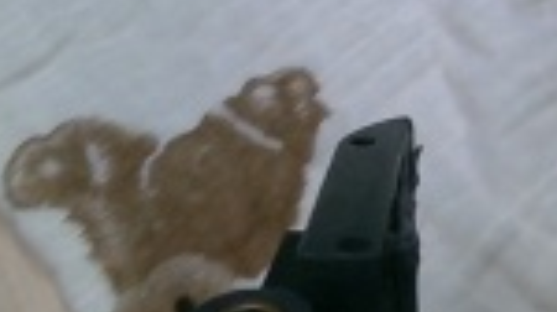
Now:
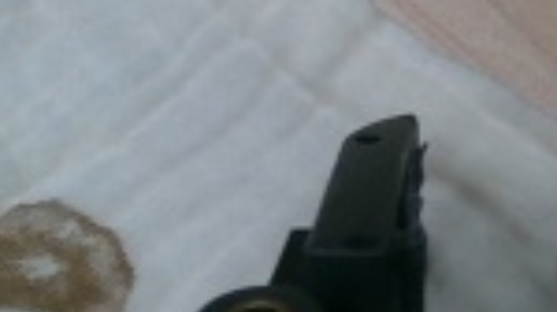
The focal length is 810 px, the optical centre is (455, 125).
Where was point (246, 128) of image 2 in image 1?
out of view
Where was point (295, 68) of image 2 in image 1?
out of view
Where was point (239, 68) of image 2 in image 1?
out of view
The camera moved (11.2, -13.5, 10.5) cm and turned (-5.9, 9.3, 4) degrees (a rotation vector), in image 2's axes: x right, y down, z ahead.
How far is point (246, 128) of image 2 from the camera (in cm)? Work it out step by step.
Same point in image 1: out of view, so can't triangulate
Estimated depth ≈ 12.0 cm
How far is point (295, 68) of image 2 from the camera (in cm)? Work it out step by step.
Same point in image 1: out of view, so can't triangulate
Estimated depth ≈ 12.5 cm
